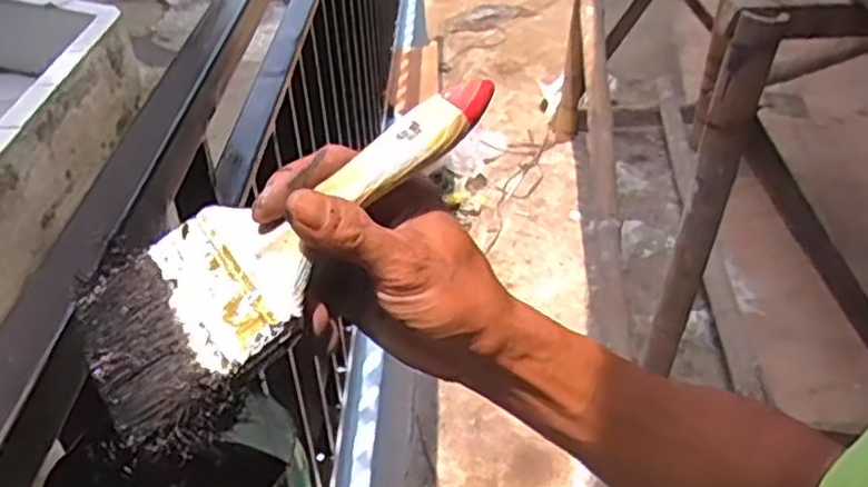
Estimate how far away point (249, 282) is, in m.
0.309
